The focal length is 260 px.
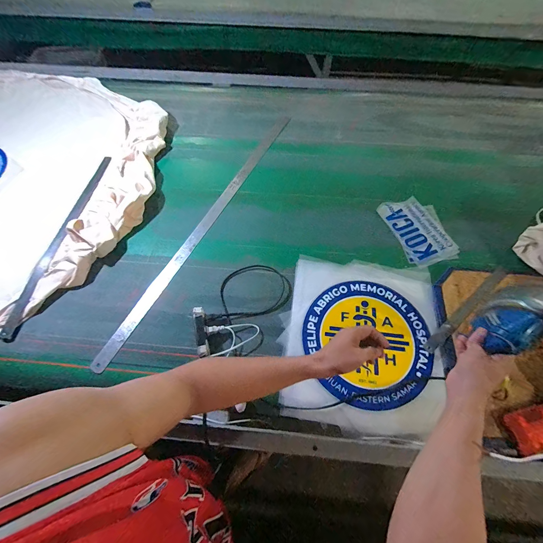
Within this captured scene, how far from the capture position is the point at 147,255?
0.749 m

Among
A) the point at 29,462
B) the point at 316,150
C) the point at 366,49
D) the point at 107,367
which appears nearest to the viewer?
the point at 29,462

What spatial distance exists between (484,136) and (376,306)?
855 millimetres

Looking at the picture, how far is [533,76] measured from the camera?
4.523 feet

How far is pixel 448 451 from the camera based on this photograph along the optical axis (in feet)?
1.182

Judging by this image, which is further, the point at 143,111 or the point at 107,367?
the point at 143,111

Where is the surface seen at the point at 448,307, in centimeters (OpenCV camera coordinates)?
(43.7, 8.9, 64.7)

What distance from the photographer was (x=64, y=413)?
22.0 centimetres

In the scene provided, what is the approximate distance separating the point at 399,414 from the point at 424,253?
42.6 cm

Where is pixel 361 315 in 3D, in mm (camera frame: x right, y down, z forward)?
(224, 109, 650)

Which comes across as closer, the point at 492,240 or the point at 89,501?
the point at 89,501

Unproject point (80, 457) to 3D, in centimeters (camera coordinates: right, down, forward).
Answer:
(-14.8, 14.4, 20.3)

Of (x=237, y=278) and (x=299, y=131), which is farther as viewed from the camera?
(x=299, y=131)

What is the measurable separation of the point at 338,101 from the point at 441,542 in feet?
4.476

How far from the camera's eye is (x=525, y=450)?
498 mm

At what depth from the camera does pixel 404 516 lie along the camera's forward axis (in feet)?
1.122

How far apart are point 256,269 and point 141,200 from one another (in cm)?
40.6

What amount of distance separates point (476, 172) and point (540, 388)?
2.228 ft

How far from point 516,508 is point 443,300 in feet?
3.733

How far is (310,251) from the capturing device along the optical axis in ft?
2.426

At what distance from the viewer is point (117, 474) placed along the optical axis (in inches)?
8.51

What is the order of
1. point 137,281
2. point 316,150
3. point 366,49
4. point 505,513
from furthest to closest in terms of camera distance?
point 366,49 → point 505,513 → point 316,150 → point 137,281

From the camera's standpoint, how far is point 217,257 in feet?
2.404
